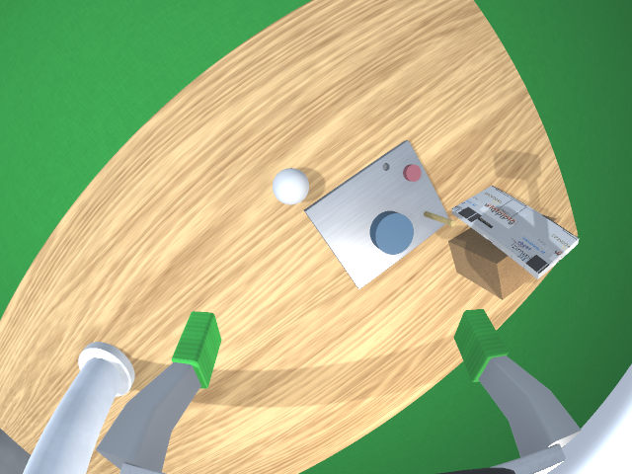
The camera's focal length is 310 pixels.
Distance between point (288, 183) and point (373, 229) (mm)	115
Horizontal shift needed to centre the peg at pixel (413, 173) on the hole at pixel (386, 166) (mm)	33
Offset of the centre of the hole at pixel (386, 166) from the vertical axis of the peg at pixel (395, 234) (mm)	78
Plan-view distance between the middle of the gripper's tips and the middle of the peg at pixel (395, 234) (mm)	128
